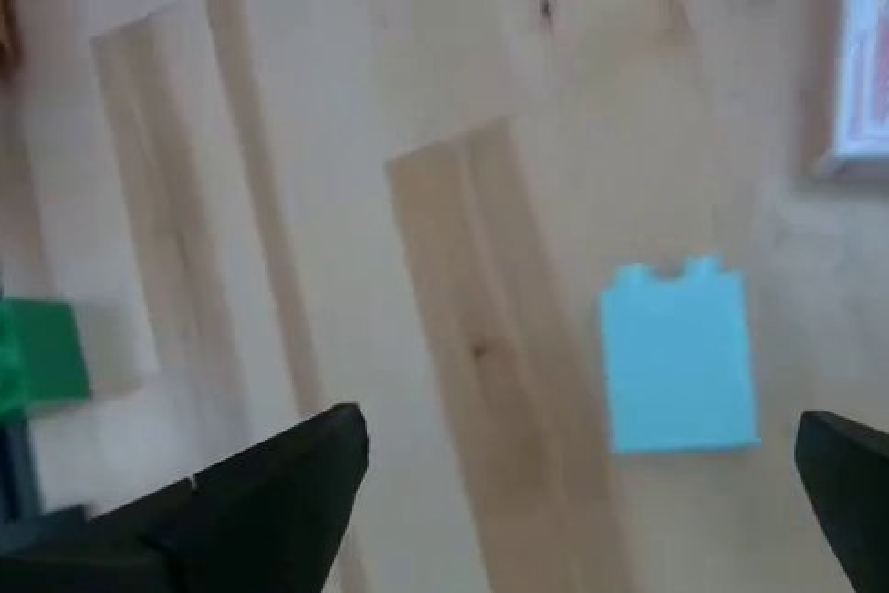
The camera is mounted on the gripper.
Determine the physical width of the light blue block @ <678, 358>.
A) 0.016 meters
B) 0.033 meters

B) 0.033 meters

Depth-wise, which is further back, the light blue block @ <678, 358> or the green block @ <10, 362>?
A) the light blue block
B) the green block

B) the green block

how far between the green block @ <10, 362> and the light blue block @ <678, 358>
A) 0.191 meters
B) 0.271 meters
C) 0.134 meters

A) 0.191 meters

